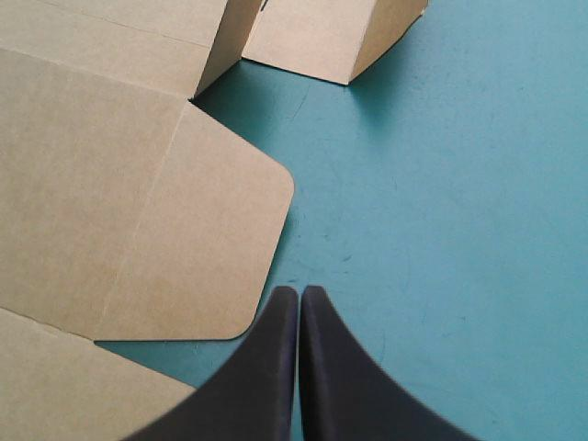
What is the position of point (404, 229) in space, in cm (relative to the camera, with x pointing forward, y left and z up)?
(34.5, -8.5, -2.3)

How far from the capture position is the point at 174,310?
0.311 m

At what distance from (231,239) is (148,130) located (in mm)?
109

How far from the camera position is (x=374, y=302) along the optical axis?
32.0 centimetres

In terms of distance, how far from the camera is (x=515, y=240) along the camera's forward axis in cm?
34.2

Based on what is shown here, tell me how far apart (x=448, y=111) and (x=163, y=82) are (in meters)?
0.245

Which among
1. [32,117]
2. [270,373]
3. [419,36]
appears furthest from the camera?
[419,36]

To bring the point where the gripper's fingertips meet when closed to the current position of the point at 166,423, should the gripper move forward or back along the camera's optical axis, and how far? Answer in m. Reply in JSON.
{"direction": "back", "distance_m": 0.060}

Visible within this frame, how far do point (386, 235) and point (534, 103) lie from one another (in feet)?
0.609

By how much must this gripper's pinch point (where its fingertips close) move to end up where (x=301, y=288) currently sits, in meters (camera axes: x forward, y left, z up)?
(0.201, -0.005, -0.032)

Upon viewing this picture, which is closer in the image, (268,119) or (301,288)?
(301,288)

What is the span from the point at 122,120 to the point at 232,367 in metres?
0.314

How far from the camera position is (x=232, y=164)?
13.43 inches

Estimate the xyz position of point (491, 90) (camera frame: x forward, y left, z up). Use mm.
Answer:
(402, -174, 96)

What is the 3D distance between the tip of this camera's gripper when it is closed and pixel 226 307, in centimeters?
20.1

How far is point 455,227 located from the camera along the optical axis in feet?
1.134

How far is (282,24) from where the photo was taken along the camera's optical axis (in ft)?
1.423

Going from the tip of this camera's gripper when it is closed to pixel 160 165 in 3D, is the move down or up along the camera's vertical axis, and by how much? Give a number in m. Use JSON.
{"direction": "up", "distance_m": 0.058}

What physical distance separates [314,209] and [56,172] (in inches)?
7.74

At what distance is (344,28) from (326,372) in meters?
0.404

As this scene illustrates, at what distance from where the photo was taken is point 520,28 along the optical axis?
434 millimetres

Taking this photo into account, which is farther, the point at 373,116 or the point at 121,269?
the point at 373,116

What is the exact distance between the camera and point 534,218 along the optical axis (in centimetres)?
35.0

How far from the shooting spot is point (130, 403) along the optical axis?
11.45 inches

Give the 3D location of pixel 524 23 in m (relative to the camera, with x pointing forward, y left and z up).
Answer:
(0.438, -0.221, 0.168)

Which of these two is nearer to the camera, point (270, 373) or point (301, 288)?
point (270, 373)

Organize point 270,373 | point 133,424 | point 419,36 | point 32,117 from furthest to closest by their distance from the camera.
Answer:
point 419,36
point 32,117
point 133,424
point 270,373
